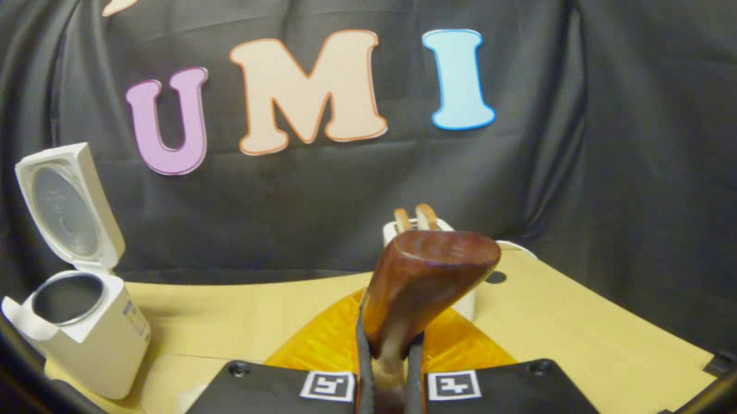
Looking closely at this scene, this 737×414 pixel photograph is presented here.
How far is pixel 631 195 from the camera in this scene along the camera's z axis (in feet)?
1.994

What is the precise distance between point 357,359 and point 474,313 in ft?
1.553

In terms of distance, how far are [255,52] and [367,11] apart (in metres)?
0.305

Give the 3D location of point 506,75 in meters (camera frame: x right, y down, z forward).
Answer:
(0.369, -0.394, 0.657)

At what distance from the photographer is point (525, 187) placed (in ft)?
2.385

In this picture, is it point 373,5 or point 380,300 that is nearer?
point 380,300

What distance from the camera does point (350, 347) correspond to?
0.092m

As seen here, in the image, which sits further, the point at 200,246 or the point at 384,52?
the point at 200,246

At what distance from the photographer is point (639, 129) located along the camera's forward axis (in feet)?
1.761

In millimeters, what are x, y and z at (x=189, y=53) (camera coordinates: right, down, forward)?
(-464, -411, 545)

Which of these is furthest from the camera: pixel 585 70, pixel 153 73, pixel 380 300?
pixel 585 70

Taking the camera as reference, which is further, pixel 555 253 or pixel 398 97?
pixel 555 253

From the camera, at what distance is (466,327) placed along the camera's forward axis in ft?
0.334

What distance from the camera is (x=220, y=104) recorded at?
605mm

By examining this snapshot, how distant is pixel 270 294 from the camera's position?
600mm

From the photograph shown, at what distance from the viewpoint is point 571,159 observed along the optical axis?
2.343 feet

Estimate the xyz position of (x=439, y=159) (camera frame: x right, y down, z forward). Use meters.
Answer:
(0.176, -0.131, 0.712)

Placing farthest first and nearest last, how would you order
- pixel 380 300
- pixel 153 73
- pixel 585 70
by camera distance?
pixel 585 70 → pixel 153 73 → pixel 380 300

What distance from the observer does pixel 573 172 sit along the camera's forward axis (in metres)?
0.732

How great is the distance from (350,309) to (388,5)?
794 millimetres

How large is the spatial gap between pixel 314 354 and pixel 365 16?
0.783 metres

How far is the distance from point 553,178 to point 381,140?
20.01 inches

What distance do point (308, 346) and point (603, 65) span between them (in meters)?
1.013
